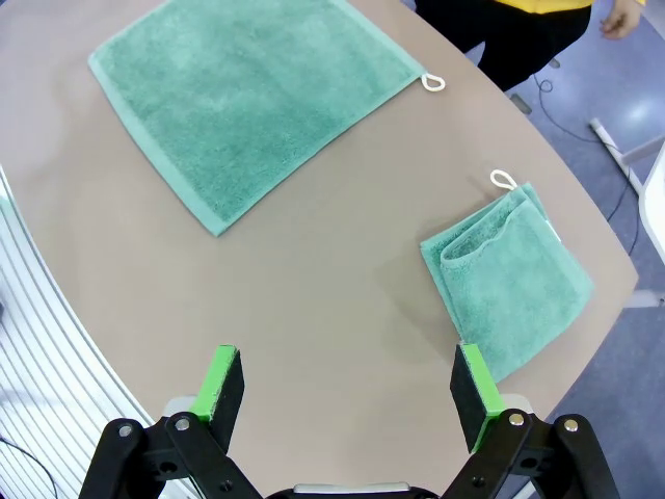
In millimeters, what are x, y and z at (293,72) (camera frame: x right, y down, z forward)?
(-50, -228, 429)

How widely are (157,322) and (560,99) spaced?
1.99 metres

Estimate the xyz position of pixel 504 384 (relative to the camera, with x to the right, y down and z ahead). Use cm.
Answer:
(20.2, 15.2, 39.9)

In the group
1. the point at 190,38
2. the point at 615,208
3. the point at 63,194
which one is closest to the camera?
the point at 63,194

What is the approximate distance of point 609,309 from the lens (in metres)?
0.43

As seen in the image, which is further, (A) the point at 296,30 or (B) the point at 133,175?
(A) the point at 296,30

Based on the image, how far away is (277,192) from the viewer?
407 millimetres

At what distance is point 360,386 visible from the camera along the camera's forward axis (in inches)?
15.18

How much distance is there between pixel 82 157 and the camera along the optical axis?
395 mm

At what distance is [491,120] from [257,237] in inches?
13.14

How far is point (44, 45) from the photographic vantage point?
0.41m

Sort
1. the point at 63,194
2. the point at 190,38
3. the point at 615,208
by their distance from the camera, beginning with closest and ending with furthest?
1. the point at 63,194
2. the point at 190,38
3. the point at 615,208

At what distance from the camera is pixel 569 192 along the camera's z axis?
44.2 centimetres

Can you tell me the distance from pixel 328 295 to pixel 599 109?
2.05 meters

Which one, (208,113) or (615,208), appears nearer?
(208,113)

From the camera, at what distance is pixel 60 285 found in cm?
37.1

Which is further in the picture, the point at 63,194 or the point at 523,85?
the point at 523,85

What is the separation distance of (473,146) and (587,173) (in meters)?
1.53

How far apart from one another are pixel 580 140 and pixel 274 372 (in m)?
1.86

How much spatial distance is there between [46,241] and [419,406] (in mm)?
493

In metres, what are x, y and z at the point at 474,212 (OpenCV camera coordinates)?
(0.165, -0.051, 0.422)

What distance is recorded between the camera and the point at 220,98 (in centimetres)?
41.7

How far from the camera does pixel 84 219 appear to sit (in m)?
0.39
